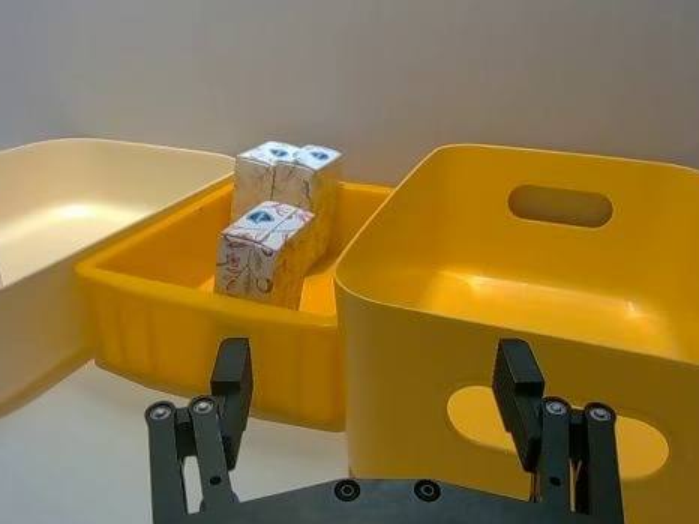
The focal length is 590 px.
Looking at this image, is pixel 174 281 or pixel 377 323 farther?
pixel 174 281

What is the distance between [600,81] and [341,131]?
0.710 ft

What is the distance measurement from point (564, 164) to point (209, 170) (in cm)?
33.1

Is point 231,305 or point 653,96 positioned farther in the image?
point 653,96

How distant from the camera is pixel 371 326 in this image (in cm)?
23.7

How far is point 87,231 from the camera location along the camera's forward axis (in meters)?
0.58

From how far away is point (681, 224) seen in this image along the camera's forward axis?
0.44 metres

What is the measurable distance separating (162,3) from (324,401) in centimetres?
41.5

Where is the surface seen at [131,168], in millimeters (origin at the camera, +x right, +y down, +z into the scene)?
(-231, -98, 615)

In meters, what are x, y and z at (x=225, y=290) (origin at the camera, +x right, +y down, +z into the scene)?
(-0.071, 0.016, 0.336)

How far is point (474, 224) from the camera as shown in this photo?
500mm

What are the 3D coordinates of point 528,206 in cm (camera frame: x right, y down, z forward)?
(14.9, -4.6, 49.2)

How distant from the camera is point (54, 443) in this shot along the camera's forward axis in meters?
0.32

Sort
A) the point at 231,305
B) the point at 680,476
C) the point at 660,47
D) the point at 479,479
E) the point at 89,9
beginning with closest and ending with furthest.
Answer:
1. the point at 680,476
2. the point at 479,479
3. the point at 231,305
4. the point at 660,47
5. the point at 89,9

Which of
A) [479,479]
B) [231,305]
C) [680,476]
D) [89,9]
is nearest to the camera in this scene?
[680,476]

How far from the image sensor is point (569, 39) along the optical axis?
0.44 m

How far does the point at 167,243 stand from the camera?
0.43m

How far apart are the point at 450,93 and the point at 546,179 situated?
0.343 feet

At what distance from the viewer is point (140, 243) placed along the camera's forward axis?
0.40 metres

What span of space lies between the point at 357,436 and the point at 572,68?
0.33 m

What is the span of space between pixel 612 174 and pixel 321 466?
31.4 cm

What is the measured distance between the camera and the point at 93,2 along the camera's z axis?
0.56 meters

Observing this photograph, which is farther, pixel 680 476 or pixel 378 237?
pixel 378 237
